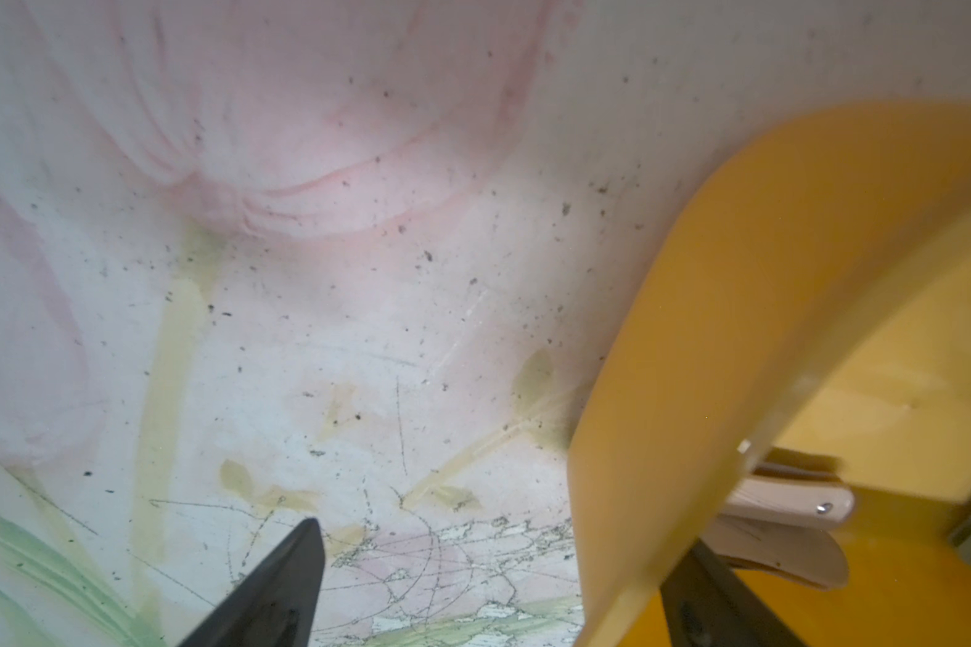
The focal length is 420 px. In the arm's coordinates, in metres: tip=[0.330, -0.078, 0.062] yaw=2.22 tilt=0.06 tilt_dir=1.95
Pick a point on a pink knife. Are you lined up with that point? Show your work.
Pink knife: at (783, 508)
Going straight down, the gripper lands at: (485, 401)
Error right in the picture: about 0.106 m
Error up in the picture: about -0.040 m
Picture right, in the arm's axes = (cos(yaw), sin(yaw)) = (cos(2.22), sin(2.22)) = (-0.605, 0.797)
Picture up, in the arm's axes = (-sin(yaw), cos(yaw)) = (-0.797, -0.605)
Move = error right * picture right + error up * picture up = 0.106 * (-0.605, 0.797) + (-0.040) * (-0.797, -0.605) = (-0.032, 0.109) m
Goal = tip + move = (0.330, -0.078) + (-0.032, 0.109) = (0.298, 0.031) m
Distance to move = sqrt((-0.032)^2 + 0.109^2) = 0.114 m
Lined up (within 0.02 m)? 0.114 >= 0.02, so no
